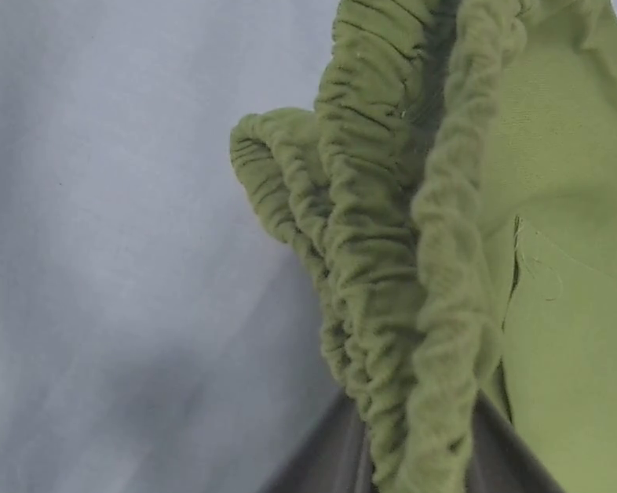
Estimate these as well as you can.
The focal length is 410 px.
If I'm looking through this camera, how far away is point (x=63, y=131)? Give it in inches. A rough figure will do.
4

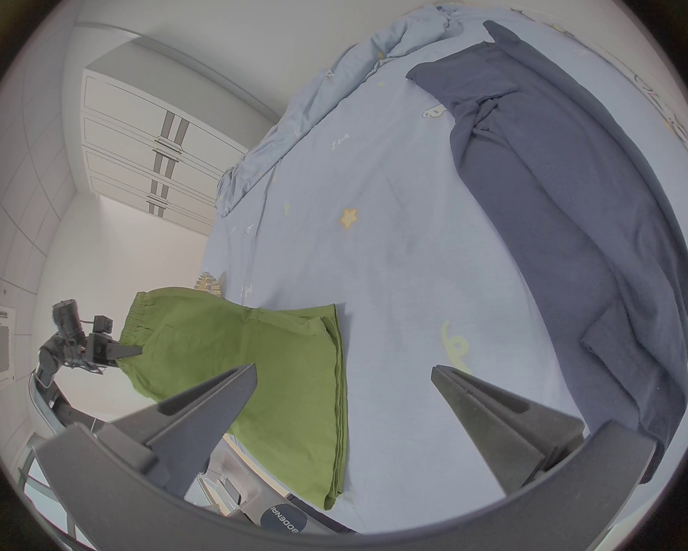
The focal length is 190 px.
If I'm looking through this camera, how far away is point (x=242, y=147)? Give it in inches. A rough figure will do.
43

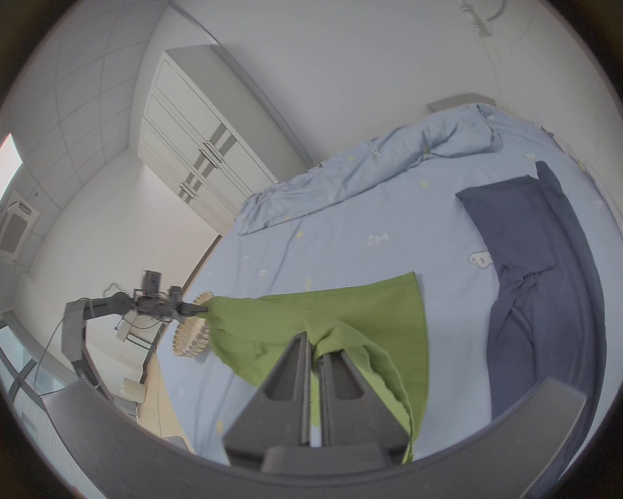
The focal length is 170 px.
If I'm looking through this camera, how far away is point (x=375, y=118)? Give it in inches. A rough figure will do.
43

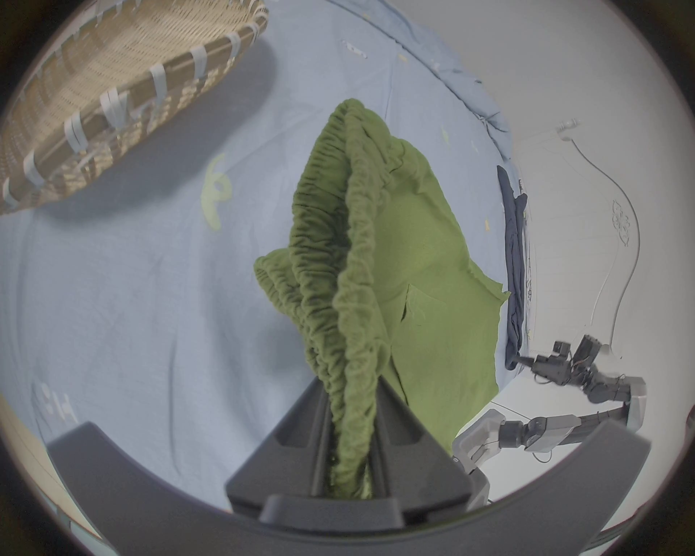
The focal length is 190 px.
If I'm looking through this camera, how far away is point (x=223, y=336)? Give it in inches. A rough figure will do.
4

